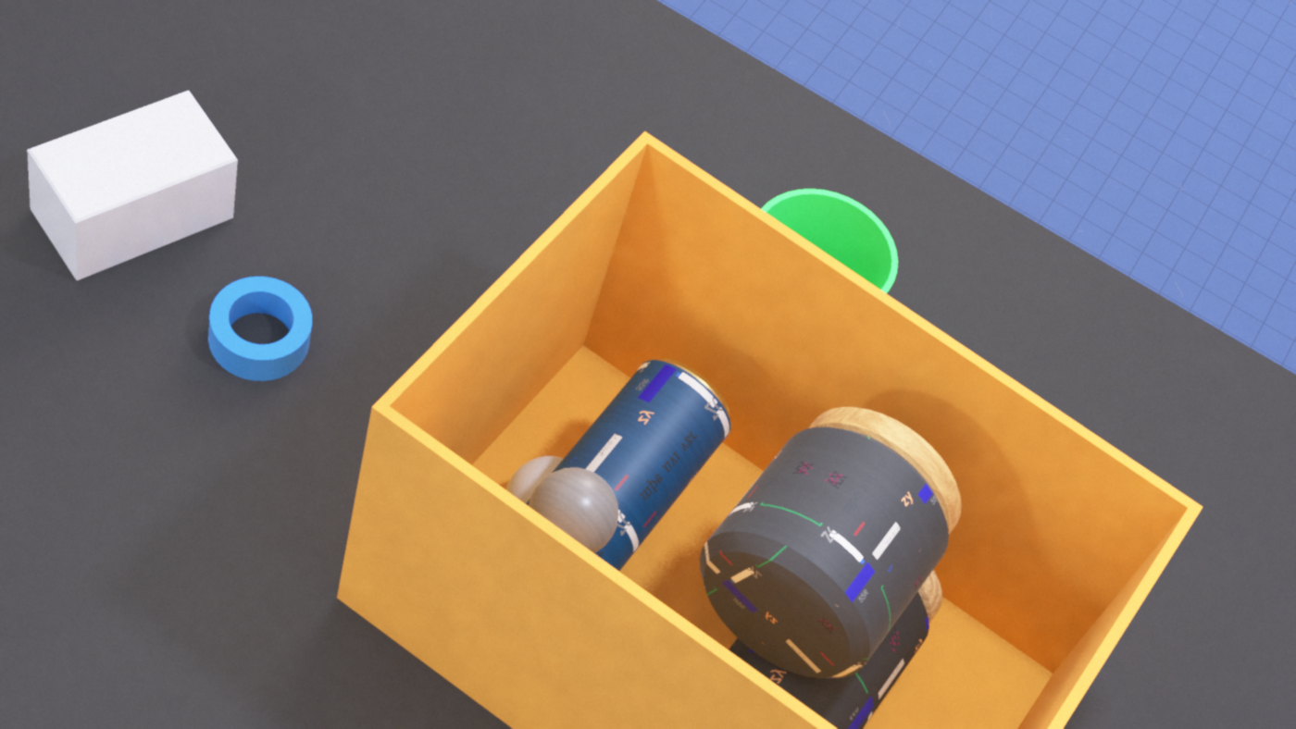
- Give an estimate of the distance between the ball seen at column 578, row 505 and the surface at column 1128, row 586.
- 25.1 centimeters
- Give an estimate of the distance between the block seen at column 131, row 184 and the jar seen at column 831, row 542.
- 40.1 centimeters
- Give an estimate of the distance between the surface at column 653, row 330 and the surface at column 1132, row 39.
- 132.6 centimeters
- Give an estimate of the distance between the surface at column 899, row 686 and the surface at column 653, row 410.
- 18.8 centimeters
- Give an estimate of the distance between the surface at column 663, row 682 and the surface at column 1077, row 722.
- 27.3 centimeters
- Estimate how far from the lens the jar seen at column 831, row 542 is.
- 91.6 centimeters
